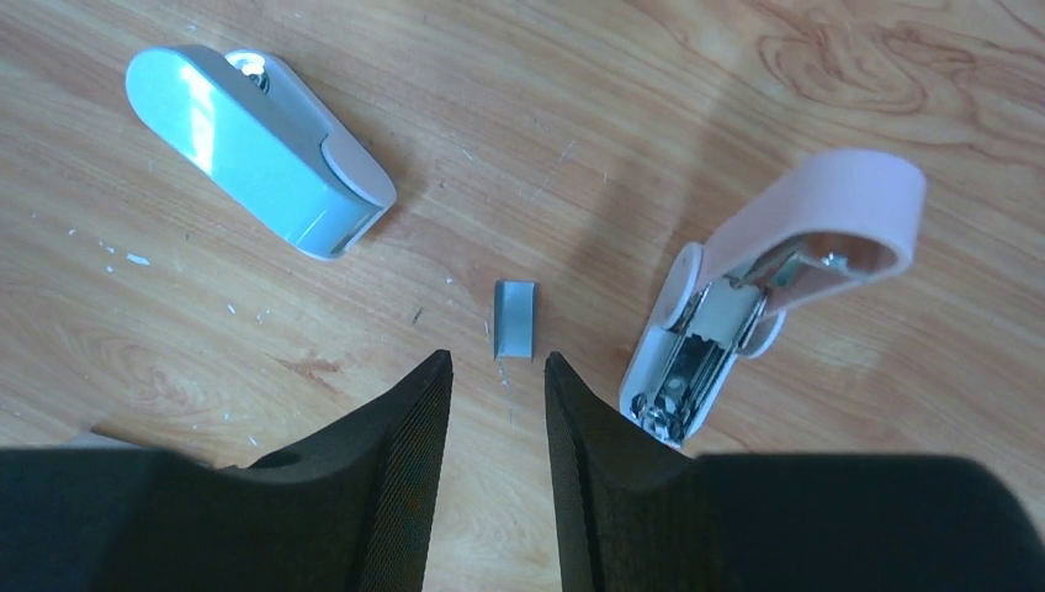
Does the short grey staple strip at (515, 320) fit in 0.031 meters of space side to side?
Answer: yes
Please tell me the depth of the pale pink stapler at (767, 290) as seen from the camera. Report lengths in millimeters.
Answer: 139 millimeters
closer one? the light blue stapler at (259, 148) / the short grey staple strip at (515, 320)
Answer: the light blue stapler
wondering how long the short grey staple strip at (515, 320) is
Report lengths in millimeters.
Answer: 25 millimeters
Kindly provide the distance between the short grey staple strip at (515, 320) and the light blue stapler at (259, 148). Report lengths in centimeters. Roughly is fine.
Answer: 9 centimeters
